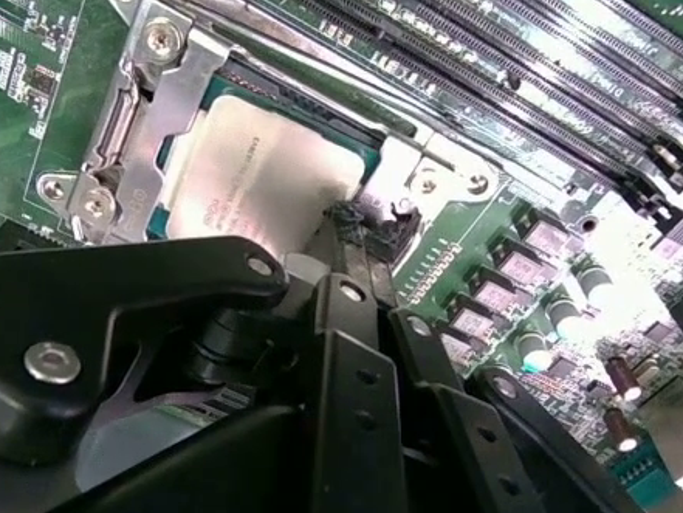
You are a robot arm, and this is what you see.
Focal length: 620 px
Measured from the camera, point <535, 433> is 11.0 centimetres away.
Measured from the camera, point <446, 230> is 16.4 centimetres away.
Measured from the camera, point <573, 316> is 16.8 centimetres away.
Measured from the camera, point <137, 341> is 9.0 centimetres away.
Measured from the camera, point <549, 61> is 13.9 centimetres away.
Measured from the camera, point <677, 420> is 18.2 centimetres away.
